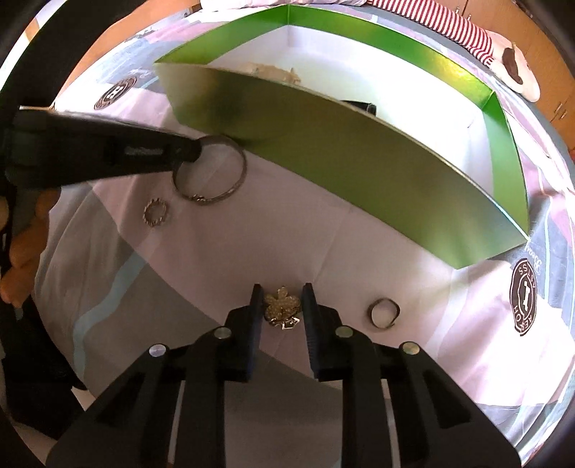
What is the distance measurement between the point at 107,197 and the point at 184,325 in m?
0.135

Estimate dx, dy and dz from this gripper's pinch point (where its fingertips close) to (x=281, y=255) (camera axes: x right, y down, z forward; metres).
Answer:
(-0.002, -0.024, 0.006)

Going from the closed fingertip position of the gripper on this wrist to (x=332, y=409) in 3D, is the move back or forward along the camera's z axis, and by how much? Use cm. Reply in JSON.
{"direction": "back", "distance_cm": 2.8}

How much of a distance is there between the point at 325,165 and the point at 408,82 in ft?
0.657

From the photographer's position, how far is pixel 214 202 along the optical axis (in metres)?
0.147

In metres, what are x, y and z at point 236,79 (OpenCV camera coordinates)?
(-0.026, -0.085, 0.098)

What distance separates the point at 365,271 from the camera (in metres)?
0.131

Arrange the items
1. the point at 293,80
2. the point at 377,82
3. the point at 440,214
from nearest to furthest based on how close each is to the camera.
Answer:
the point at 440,214, the point at 293,80, the point at 377,82

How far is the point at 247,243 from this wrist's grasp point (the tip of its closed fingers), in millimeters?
40

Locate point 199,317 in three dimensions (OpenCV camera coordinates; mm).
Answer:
(-52, 50, 122)

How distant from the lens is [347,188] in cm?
13.5

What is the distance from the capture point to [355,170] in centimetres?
11.6

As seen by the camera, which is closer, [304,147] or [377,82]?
[304,147]

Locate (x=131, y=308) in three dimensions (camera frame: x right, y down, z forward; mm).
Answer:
(-106, 51, 121)

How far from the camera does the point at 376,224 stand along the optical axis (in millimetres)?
142

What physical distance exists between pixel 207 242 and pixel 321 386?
0.115 meters

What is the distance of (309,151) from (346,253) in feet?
0.217

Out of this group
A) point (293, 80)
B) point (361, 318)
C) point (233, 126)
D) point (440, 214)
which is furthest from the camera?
point (293, 80)

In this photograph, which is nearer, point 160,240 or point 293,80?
point 160,240

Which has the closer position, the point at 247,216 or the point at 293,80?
the point at 247,216

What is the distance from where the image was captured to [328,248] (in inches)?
5.37

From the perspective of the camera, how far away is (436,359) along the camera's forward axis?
108 millimetres

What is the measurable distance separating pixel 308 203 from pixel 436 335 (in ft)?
0.429

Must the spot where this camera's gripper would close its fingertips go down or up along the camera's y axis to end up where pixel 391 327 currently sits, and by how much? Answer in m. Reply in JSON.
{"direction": "down", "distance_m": 0.022}

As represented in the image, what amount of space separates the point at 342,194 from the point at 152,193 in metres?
0.143

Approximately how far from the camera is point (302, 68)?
0.206 metres

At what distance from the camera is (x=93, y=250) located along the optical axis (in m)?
0.134
